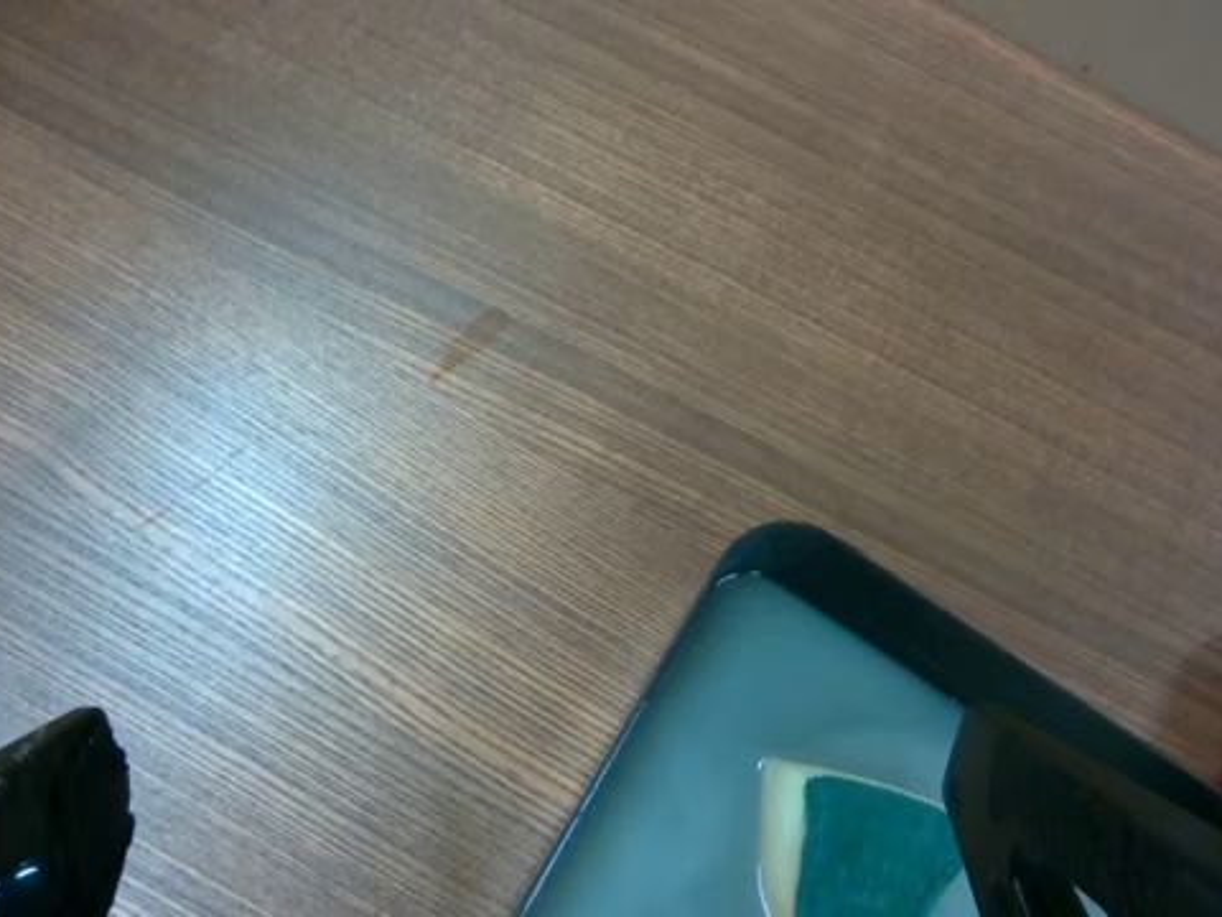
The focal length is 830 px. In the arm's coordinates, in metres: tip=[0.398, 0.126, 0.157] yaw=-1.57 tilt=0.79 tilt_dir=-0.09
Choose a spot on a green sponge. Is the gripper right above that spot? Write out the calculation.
Green sponge: at (861, 857)
Going straight down, the gripper lands at: (481, 744)
Error right in the picture ≈ 0.104 m
Error up in the picture ≈ -0.028 m
Picture right, in the arm's axes = (cos(yaw), sin(yaw)) = (cos(-1.57), sin(-1.57)) = (0.001, -1.000)
Picture up, in the arm's axes = (-sin(yaw), cos(yaw)) = (1.000, 0.001)
Move = error right × picture right + error up × picture up = 0.104 × (0.001, -1.000) + (-0.028) × (1.000, 0.001) = (-0.028, -0.104) m
Goal = tip + move = (0.398, 0.126) + (-0.028, -0.104) = (0.370, 0.022) m
Distance to move = √((-0.028)² + (-0.104)²) = 0.108 m
Lined up (within 0.02 m)? 0.108 ≥ 0.02, so no
